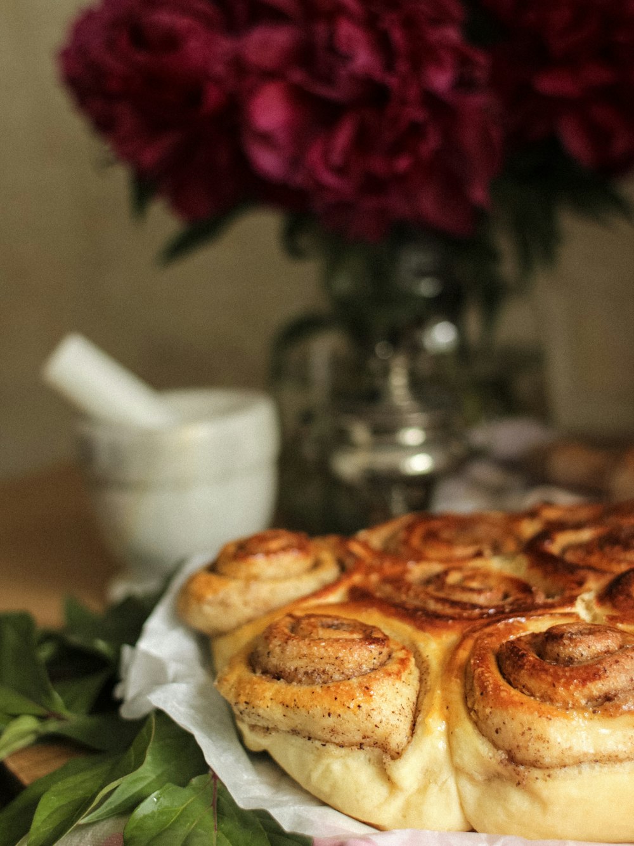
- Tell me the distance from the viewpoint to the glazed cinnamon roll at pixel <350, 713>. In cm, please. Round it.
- The camera is 43 cm from the glazed cinnamon roll at pixel <350, 713>.
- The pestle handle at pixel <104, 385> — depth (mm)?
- That's 717 mm.
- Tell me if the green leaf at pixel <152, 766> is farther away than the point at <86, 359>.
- no
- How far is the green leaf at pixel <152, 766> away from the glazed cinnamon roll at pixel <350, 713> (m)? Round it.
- roughly 0.08 m
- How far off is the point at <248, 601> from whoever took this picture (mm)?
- I'd say 512 mm.
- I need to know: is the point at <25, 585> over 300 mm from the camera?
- yes
